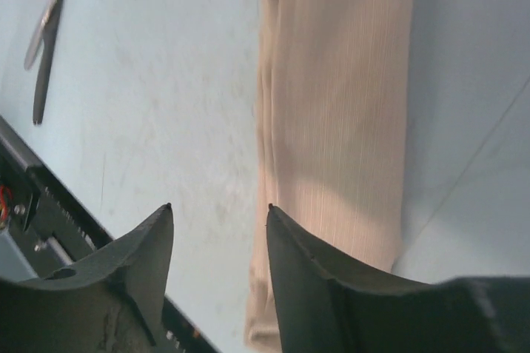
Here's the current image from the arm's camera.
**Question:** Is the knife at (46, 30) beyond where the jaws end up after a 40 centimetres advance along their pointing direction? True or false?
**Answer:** False.

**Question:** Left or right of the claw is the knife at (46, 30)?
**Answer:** Left.

